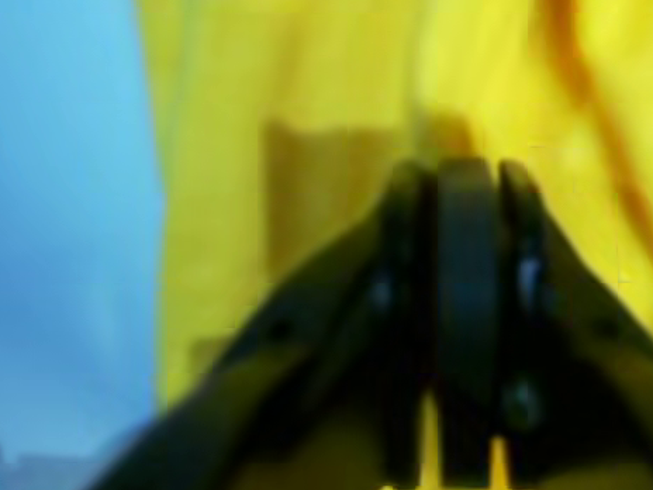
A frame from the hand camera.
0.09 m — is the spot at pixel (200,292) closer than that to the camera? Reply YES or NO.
NO
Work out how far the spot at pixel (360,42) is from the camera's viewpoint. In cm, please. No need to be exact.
Somewhere near 14 cm.
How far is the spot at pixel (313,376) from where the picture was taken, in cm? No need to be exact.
It's about 8 cm away.
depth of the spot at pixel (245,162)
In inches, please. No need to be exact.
Around 6 in.
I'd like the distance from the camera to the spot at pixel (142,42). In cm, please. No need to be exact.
It's 15 cm away.
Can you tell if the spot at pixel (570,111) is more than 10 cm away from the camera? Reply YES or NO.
YES
